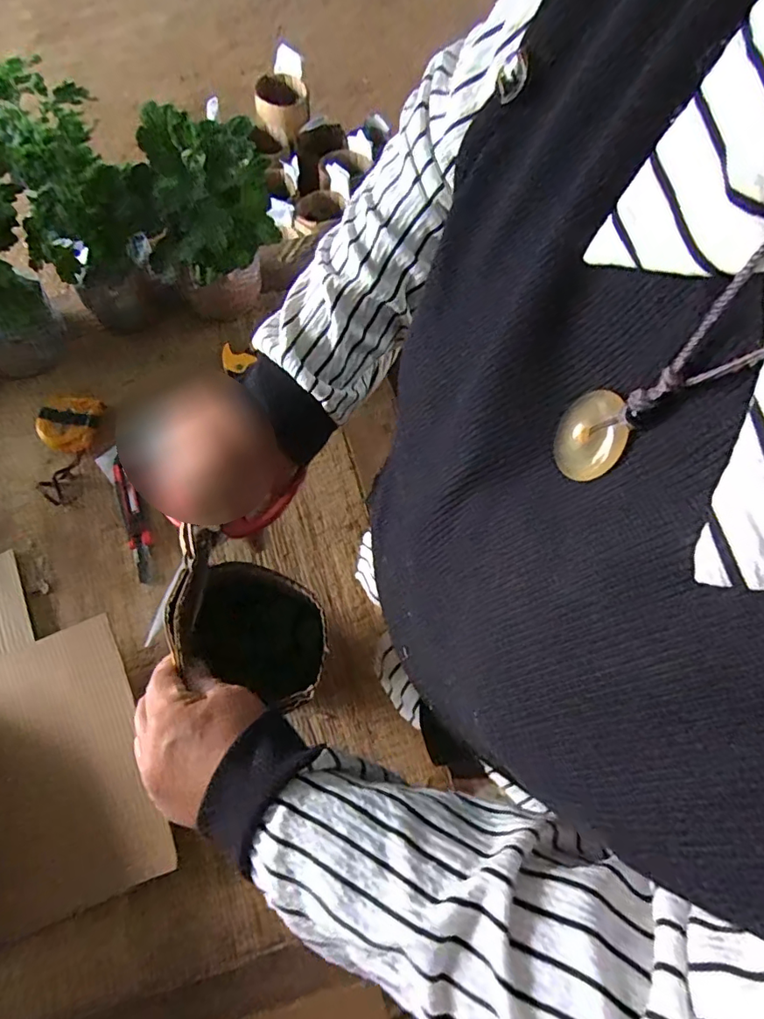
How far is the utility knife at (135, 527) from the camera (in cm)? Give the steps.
Edge pixels: (117, 456), (149, 583)
True span across the view ≈ 17.7 cm
Span in the image = √((149 − 117)² + (583 − 456)²) = 131 px
Focal length ≈ 530 px
Distance = focal length × true span ÷ span in the image = 530 × 17.7 ÷ 131 = 71.6 cm
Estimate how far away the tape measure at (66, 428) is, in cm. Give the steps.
Edge pixels: (34, 422), (101, 422)
True span across the view ≈ 9.4 cm
Span in the image = 101 − 34 = 67 px
Distance = focal length × true span ÷ span in the image = 530 × 9.4 ÷ 67 = 74.4 cm
